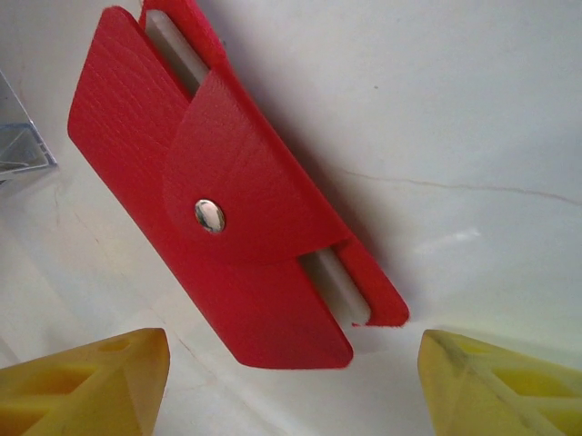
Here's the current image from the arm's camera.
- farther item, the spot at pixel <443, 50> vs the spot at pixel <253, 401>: the spot at pixel <253, 401>
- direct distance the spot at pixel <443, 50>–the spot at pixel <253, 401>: 0.177 m
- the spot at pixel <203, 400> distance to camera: 0.222 m
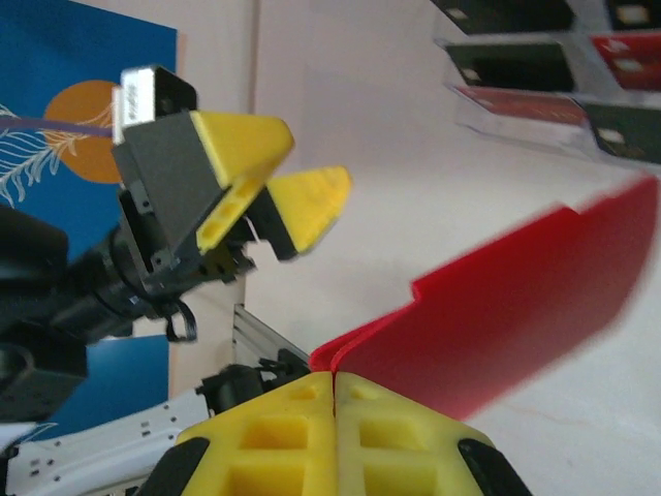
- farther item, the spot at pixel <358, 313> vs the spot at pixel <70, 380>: the spot at pixel <358, 313>
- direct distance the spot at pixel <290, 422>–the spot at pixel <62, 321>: 0.239 m
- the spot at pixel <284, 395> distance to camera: 0.079 m
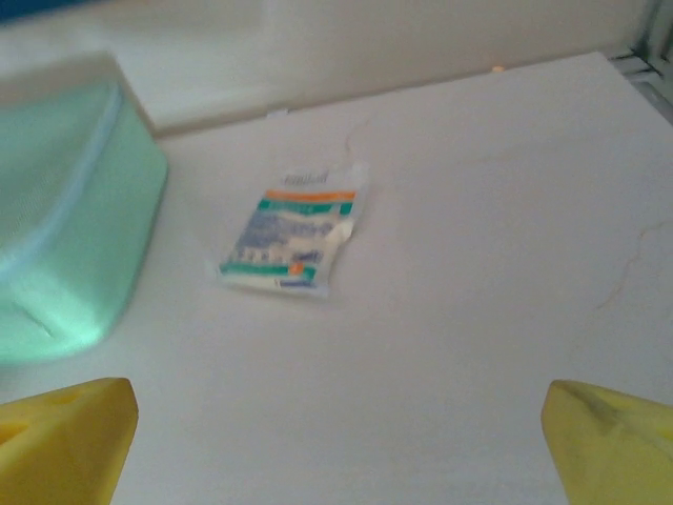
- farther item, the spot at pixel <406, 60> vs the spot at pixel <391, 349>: the spot at pixel <406, 60>
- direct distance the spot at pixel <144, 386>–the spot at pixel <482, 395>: 0.197 m
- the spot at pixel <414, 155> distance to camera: 0.340 m
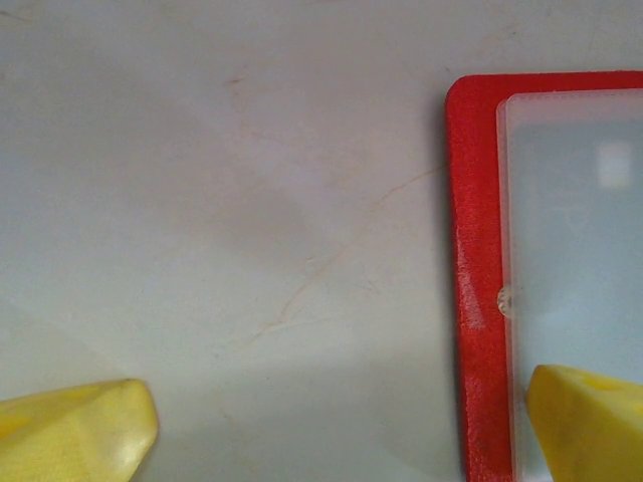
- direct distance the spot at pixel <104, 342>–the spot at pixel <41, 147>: 0.046 m
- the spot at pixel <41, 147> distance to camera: 0.087 m
